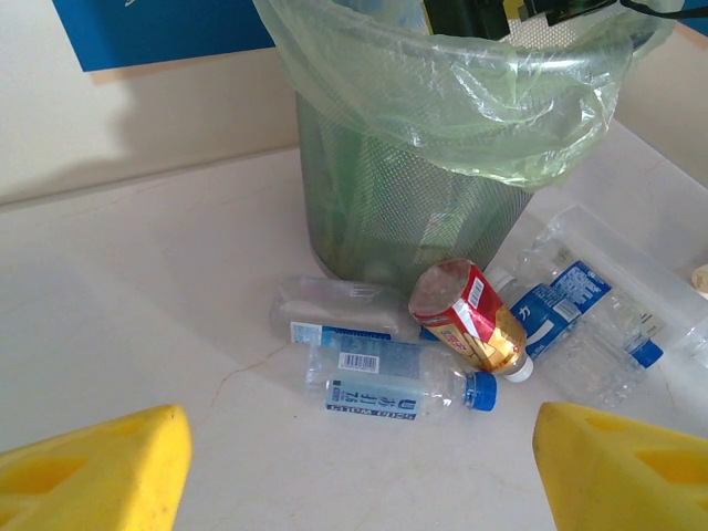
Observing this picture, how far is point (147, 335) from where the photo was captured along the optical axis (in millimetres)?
414

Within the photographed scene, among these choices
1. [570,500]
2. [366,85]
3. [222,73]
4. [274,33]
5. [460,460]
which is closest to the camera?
[570,500]

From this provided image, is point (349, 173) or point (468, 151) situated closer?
point (468, 151)

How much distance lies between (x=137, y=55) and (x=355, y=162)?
316 millimetres

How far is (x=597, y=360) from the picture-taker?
41.0 centimetres

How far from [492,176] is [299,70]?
146 mm

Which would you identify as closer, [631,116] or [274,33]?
[274,33]

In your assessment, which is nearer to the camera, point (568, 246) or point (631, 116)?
point (568, 246)

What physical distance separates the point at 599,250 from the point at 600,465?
1.488 ft

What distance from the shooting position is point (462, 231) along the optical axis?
353mm

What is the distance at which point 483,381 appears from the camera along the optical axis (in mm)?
365

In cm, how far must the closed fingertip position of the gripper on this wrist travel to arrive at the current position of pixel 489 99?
20.0

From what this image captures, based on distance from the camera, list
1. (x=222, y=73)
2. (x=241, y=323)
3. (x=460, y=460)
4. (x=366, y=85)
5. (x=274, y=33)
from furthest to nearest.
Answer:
(x=222, y=73) → (x=241, y=323) → (x=460, y=460) → (x=274, y=33) → (x=366, y=85)

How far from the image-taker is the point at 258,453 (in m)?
0.357

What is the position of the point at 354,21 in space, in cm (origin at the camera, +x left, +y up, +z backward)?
(0.0, 12.8, -22.7)

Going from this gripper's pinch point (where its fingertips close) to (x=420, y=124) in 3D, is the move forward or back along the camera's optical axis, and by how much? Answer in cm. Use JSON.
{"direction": "forward", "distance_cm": 16.1}

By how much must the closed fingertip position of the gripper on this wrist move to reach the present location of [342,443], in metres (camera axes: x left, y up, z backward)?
(0.012, -0.115, -0.273)

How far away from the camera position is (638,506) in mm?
60

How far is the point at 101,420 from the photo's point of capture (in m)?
0.363

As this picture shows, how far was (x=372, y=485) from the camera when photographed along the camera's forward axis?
13.67 inches

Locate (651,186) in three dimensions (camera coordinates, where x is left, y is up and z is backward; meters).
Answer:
(-0.422, 0.112, -0.613)

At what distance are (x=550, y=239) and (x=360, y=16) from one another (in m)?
0.343

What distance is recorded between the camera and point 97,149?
52.5 cm

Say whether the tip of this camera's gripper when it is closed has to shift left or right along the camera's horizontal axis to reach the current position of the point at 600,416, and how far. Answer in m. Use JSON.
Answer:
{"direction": "right", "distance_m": 0.045}

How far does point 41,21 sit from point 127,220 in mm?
205

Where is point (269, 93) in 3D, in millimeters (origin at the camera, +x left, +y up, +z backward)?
(111, 223, -563)

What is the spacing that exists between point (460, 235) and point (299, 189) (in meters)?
0.263
